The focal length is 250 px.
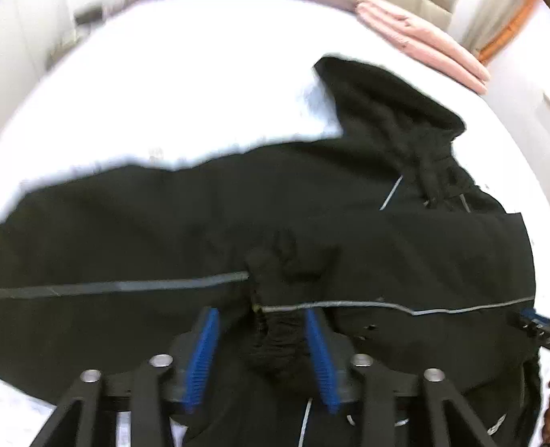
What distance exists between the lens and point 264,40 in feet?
1.478

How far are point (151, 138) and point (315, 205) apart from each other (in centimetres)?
19.8

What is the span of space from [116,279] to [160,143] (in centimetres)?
16.7

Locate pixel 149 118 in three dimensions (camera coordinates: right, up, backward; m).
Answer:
(-0.156, 0.137, -0.267)

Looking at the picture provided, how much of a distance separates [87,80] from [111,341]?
1.506ft

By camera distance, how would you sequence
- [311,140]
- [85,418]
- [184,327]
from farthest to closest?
[311,140], [184,327], [85,418]

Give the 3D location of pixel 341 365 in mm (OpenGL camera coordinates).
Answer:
(22, -46, -70)

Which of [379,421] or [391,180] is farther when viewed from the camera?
[391,180]

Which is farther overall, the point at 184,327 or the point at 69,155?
the point at 69,155

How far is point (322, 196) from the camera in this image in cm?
22.0

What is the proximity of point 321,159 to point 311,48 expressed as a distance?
415 mm

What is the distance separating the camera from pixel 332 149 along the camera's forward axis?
23.9 centimetres

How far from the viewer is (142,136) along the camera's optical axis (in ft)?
0.820

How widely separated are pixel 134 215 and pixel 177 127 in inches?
5.70

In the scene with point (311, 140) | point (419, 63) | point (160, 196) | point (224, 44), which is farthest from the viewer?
point (419, 63)

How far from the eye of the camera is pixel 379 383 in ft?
0.189

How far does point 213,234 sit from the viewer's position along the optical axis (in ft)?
0.587

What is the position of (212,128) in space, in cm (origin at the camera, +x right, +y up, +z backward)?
(-7.2, 11.2, -27.2)

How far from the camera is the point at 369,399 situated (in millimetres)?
52

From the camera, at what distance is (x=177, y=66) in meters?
0.341

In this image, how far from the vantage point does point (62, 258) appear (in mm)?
136

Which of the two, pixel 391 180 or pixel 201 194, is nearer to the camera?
pixel 201 194

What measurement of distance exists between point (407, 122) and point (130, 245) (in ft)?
1.214
